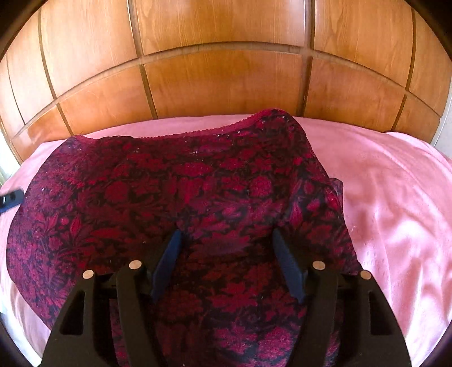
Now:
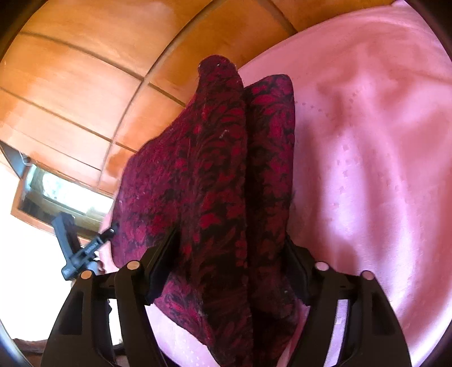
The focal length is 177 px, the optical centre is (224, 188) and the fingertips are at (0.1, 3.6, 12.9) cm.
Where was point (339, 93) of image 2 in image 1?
[365, 211]
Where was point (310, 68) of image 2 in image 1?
[337, 170]
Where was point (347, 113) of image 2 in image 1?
[369, 230]
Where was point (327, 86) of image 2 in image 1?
[355, 199]
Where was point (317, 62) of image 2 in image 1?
[342, 167]
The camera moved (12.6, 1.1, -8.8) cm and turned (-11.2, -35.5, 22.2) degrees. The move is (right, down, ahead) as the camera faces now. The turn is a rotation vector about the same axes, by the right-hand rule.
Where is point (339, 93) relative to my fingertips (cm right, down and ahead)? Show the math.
Same point in image 1: (365, 211)
Lens distortion: too large to triangulate
Depth by eye ≈ 12.1 cm
Right of the camera ≈ 10.8 cm
Down from the camera ≈ -8.9 cm
From the fingertips = (right, down, depth) - fingertips = (10.8, -8.9, 12.1) - (0.1, 3.6, 12.9) = (10.7, -12.5, -0.8) cm
Between the fingers? no
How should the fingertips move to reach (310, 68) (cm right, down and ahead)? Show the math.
Same point in image 1: (337, 170)
Lens distortion: too large to triangulate
Depth by eye ≈ 16.3 cm
Right of the camera ≈ 10.7 cm
Down from the camera ≈ -14.9 cm
From the fingertips = (right, down, depth) - fingertips = (10.7, -14.9, 16.3) - (0.1, 3.6, 12.9) = (10.6, -18.5, 3.4) cm
Between the fingers? no
